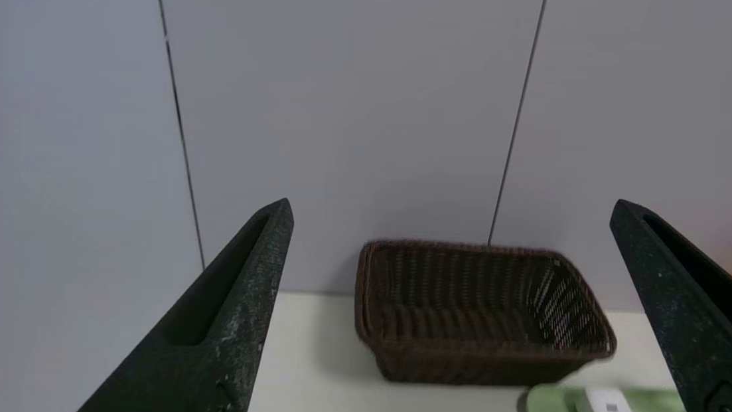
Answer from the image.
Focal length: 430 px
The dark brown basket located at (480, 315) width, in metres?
I'd put it at 0.183 m.

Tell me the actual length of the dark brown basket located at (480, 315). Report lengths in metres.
Roughly 0.295 m at its longest.

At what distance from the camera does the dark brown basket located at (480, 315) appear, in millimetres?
Roughly 615 mm from the viewpoint.

